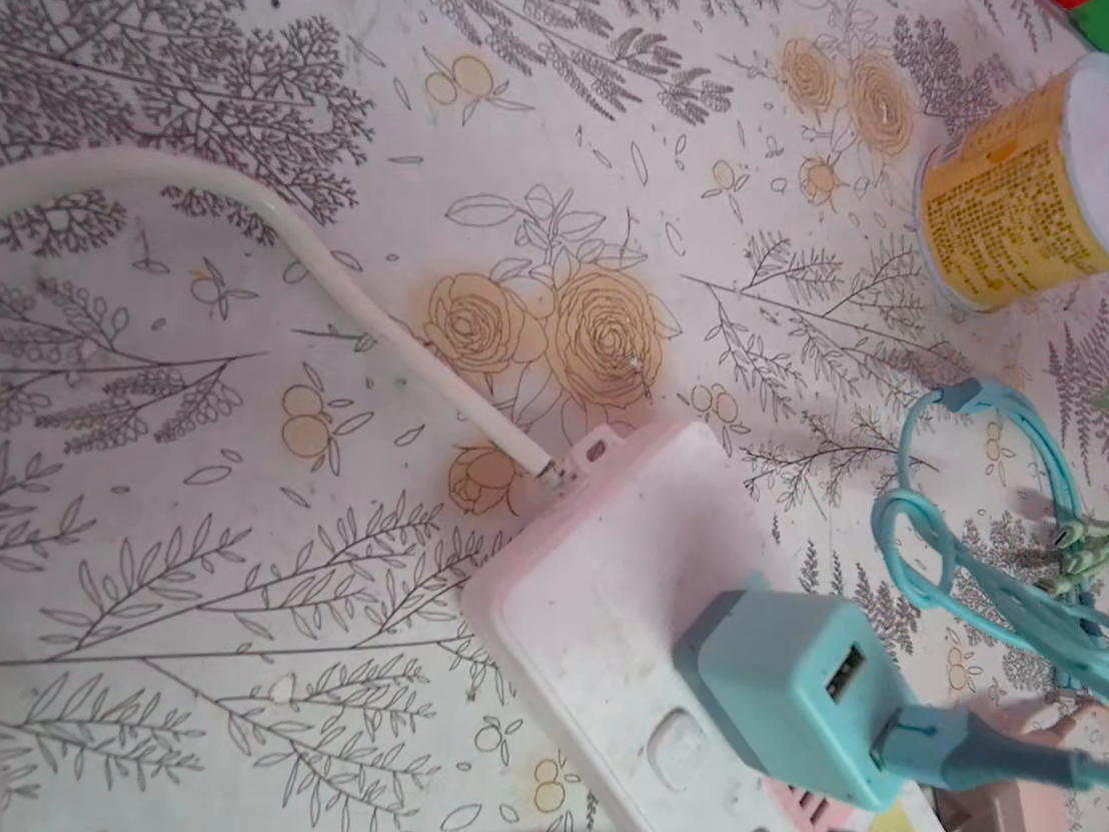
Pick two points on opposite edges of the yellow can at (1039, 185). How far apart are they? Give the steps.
Actual size ≈ 6.8 cm
Edge pixels: (994, 116), (1096, 272)
Size in pixels = sqrt((1096 - 994)^2 + (272 - 116)^2) = 186 px
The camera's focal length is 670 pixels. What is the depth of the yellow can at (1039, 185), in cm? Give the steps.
Distance = focal length * actual size / size in pixels = 670 * 6.8 / 186 = 24.5 cm
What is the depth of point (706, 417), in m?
0.223
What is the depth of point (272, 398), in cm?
15.9
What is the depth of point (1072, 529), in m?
0.321
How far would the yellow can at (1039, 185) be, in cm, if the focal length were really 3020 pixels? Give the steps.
Distance = focal length * actual size / size in pixels = 3020 * 6.8 / 186 = 110.4 cm
